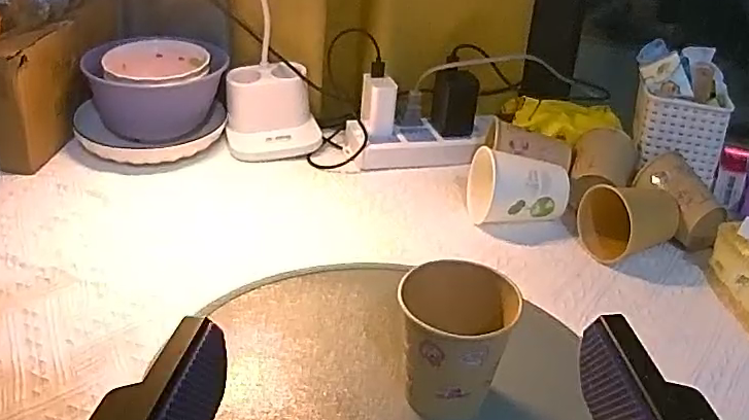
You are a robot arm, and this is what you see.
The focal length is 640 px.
Prompt: If the white basket at column 682, row 126 is the reference, is the brown paper cup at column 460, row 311 closer to the camera or farther away?
Response: closer

Prompt: Which way, left or right, should the desk lamp be dragged across the image to reach the brown paper cup?
Response: right

Prompt: To place the brown paper cup at the white basket at column 682, row 126, which direction across the image would it travel, left or right?
Response: right

Prompt: Could you work out how the cardboard box at column 19, row 89 must move to reach the desk lamp at column 270, row 126, in terms of the camera's left/right, up/down and forward/back?
Response: right: 218 mm; down: 29 mm; forward: 172 mm

Prompt: width of the brown paper cup less than 80 mm?
Response: yes

Prompt: Up or down in the image: which way must the white basket at column 682, row 126 move to reach the brown paper cup?
Response: down

